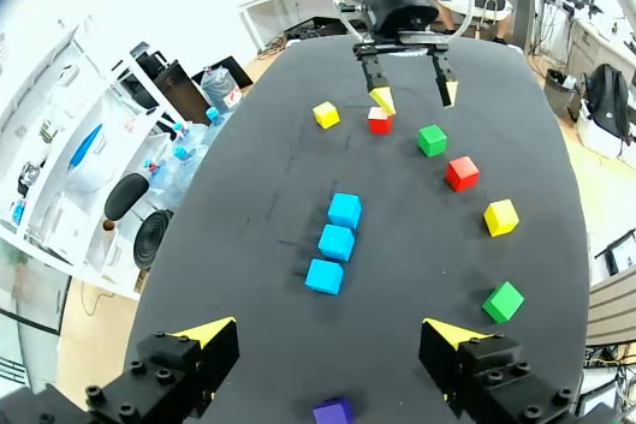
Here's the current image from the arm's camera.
Q: Which way would a fan aimed from the blue cube located at (x=325, y=275) at the green cube located at (x=432, y=139) push the air, right or left as seen by the camera?
A: Right
Q: For a person standing opposite the camera and facing it, which side of the blue cube located at (x=325, y=275) is the yellow cube located at (x=501, y=218) on from their point of view, right or left?
A: Left
Q: To slip past the green cube located at (x=432, y=139) without contact, should the gripper travel along the left or right part of the frame?
A: Left
